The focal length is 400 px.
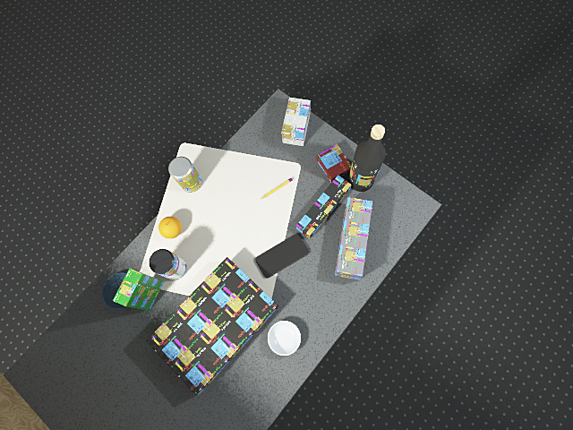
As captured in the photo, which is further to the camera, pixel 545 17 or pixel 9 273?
pixel 545 17

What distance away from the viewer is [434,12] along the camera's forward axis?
214.6 cm

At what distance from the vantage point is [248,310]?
3.434 feet

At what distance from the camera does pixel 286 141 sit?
123.2 centimetres

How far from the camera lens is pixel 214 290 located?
1.066 metres

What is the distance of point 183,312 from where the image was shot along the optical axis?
105.3cm

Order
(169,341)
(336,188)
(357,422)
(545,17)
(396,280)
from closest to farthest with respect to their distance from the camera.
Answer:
(169,341) < (336,188) < (357,422) < (396,280) < (545,17)

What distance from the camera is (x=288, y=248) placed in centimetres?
113.7

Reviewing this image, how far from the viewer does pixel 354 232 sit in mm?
1076

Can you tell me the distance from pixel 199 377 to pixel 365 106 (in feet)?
4.952

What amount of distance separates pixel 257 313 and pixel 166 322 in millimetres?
239

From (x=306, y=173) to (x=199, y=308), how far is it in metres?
0.498

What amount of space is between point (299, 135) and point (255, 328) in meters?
0.558

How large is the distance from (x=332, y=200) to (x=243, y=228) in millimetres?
270

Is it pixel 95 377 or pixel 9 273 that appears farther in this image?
pixel 9 273

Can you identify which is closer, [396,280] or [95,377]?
[95,377]

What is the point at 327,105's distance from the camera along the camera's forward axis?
201.2 cm

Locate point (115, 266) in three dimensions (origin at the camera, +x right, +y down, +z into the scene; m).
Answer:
(-0.493, 0.149, 1.154)

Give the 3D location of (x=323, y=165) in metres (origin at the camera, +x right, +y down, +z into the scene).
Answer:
(0.110, -0.147, 1.184)

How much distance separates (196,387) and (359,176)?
2.256 ft

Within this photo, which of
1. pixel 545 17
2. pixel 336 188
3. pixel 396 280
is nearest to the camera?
pixel 336 188

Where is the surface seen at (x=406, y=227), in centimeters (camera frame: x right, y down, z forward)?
(34.6, 3.5, 114.8)

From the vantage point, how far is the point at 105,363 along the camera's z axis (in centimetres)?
107.8
